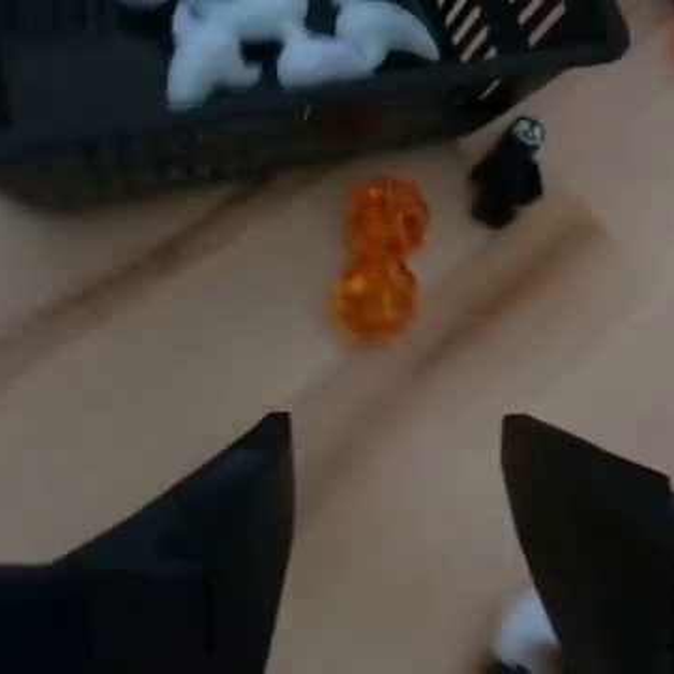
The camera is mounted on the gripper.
(1) How wide does the hand have to open to take the tiny translucent orange pumpkin trinket located at (375,300)? [cm] Tell me briefly.
Solution: Maybe 2.2 cm.
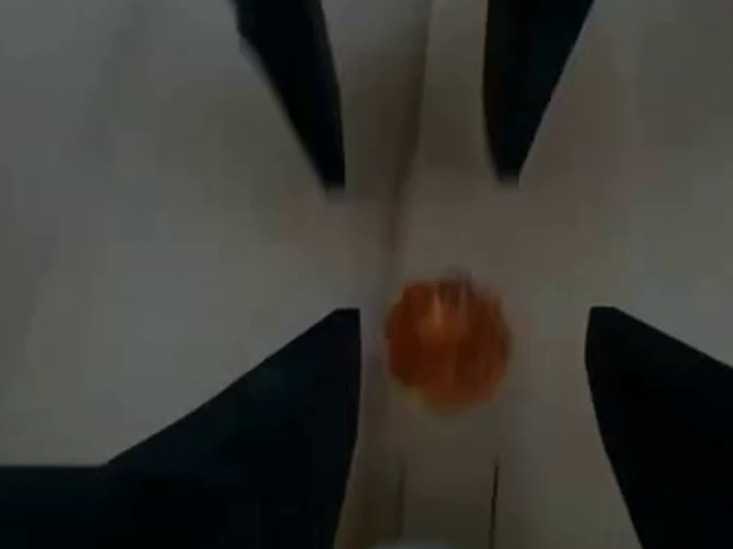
(2) How wide does the hand have to open to take the tiny orange pumpkin trinket located at (444,320)? [cm] Tell me briefly.
Solution: Maybe 2.2 cm.
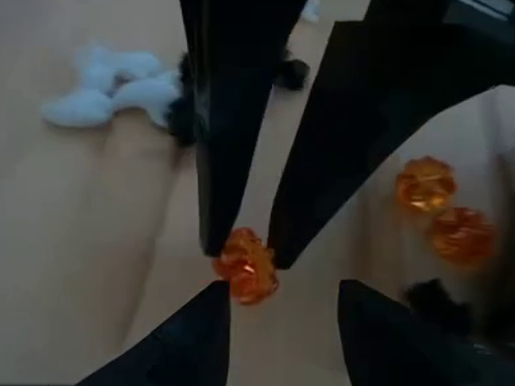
(3) How wide does the hand have to open to take the orange pumpkin trinket located at (428,186)? [cm] Tell me briefly.
Solution: Maybe 2.2 cm.
